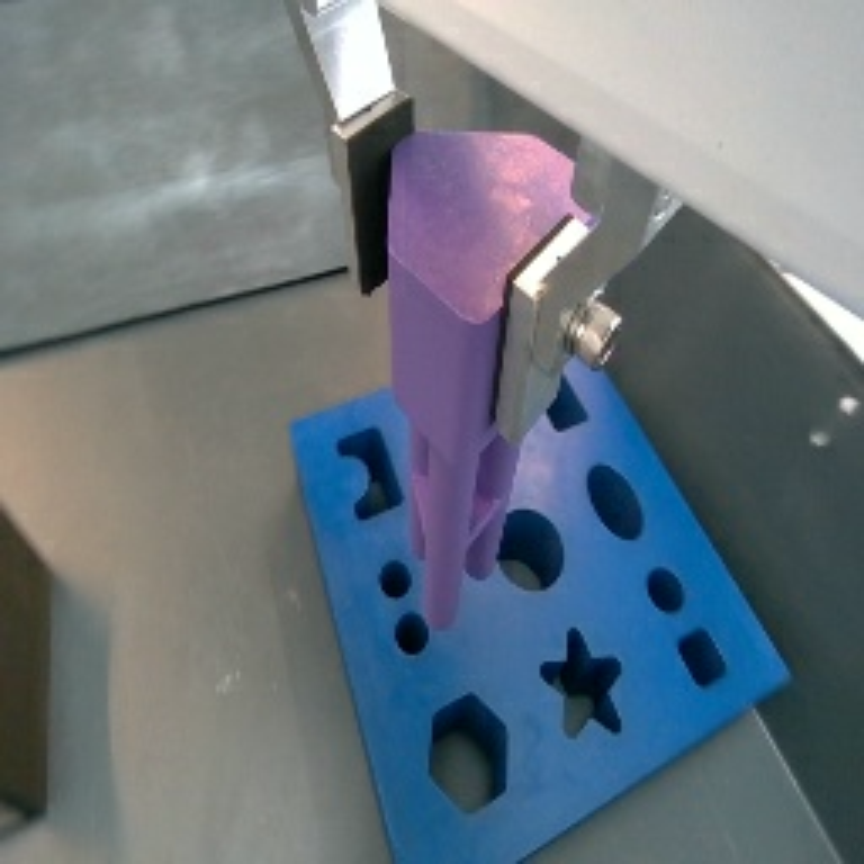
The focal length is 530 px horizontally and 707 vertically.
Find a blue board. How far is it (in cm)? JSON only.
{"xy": [632, 622], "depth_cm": 30.4}
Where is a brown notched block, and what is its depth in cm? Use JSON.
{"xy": [25, 582], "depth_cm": 31.3}
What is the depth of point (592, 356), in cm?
11.3
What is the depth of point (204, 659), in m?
0.329
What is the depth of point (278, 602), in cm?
34.9
